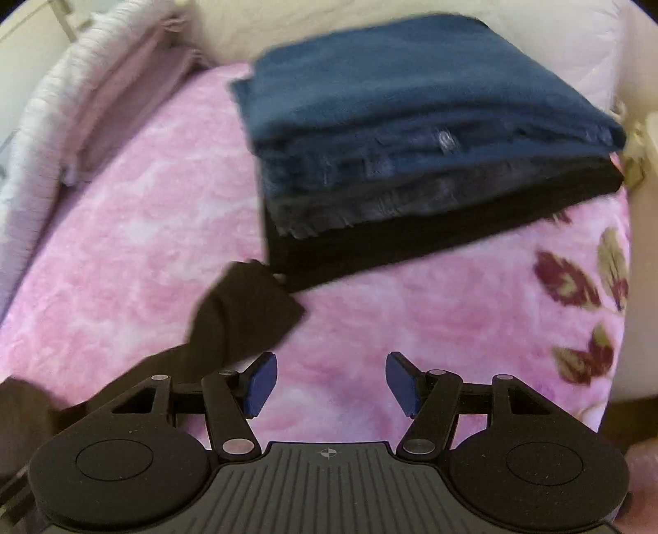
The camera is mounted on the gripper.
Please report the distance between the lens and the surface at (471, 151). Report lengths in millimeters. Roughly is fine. 168 mm
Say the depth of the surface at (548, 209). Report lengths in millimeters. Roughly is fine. 214 mm
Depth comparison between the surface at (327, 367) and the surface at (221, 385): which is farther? the surface at (327, 367)
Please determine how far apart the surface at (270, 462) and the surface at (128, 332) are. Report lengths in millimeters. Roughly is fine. 279 mm
